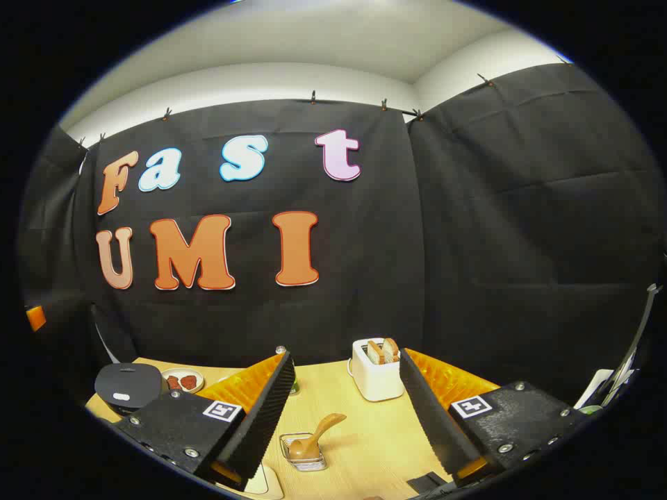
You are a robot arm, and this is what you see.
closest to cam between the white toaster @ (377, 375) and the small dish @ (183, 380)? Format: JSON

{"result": "white toaster"}

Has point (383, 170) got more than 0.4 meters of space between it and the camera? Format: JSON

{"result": true}

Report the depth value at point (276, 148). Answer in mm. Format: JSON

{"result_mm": 803}

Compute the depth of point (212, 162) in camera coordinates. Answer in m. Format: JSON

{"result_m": 0.742}

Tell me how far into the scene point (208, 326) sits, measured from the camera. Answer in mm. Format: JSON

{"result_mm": 740}

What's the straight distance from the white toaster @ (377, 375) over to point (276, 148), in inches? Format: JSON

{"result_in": 37.9}

